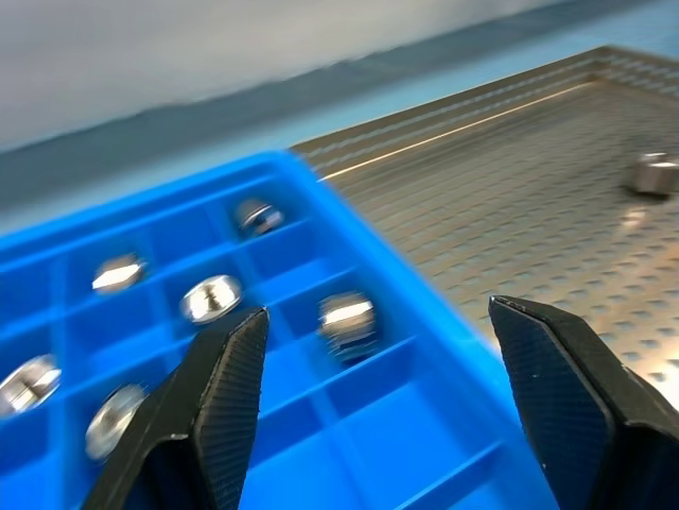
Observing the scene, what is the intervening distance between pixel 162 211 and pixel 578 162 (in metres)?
0.355

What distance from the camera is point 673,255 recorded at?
281 millimetres

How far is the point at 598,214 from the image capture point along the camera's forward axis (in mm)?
320

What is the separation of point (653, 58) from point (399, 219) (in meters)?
0.384

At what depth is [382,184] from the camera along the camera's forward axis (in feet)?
1.216

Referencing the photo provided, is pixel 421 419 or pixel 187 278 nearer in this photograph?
pixel 421 419

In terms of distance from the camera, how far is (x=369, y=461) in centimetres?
18.7

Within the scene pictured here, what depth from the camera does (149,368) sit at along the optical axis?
202 mm

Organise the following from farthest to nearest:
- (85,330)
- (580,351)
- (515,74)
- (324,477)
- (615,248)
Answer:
(515,74)
(615,248)
(85,330)
(324,477)
(580,351)

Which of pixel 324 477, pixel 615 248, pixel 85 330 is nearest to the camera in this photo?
pixel 324 477

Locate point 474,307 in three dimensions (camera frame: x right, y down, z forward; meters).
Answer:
(0.084, 0.030, 0.258)

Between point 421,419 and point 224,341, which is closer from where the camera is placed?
point 224,341

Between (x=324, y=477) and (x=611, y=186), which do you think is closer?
(x=324, y=477)

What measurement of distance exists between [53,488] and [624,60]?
645 mm

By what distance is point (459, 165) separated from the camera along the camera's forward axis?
0.389 m

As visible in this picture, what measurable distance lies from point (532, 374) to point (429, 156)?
34.4 cm

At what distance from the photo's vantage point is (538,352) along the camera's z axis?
8.2 centimetres

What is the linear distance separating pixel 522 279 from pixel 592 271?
0.048m

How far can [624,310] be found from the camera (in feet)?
0.816

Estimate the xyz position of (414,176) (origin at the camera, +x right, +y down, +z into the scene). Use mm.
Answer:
(68, -74, 377)

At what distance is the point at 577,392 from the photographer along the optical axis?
0.068 meters

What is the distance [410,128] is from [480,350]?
11.45 inches

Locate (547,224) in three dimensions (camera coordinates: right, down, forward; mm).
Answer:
(158, -26, 315)
